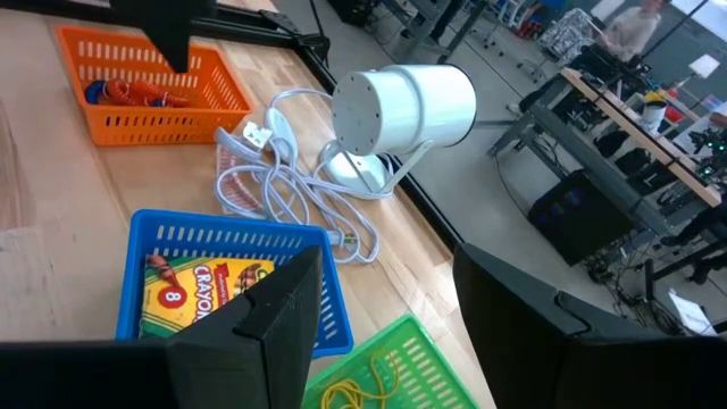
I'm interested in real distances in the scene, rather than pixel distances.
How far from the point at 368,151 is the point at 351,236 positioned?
0.313 ft

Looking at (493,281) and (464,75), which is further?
(464,75)

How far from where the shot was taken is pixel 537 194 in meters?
2.978

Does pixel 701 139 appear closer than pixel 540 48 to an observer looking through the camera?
Yes

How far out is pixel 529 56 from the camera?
475.2 centimetres

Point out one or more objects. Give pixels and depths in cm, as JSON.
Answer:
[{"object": "yellow-green crayon box", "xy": [194, 298], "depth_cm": 26.0}]

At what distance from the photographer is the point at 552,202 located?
249.2 centimetres

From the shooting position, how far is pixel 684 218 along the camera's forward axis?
7.245ft

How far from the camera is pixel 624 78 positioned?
8.430 ft

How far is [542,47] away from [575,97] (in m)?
2.498

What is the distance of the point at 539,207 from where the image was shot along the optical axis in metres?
2.583

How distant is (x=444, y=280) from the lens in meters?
0.465

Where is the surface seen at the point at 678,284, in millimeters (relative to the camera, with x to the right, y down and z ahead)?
(2663, 687, 3085)

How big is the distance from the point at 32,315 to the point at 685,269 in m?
4.461

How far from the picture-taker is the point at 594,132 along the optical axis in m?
2.688

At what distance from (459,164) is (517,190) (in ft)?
1.837

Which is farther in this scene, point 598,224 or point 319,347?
point 598,224

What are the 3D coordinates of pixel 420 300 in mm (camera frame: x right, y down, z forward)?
(67, 111, 423)
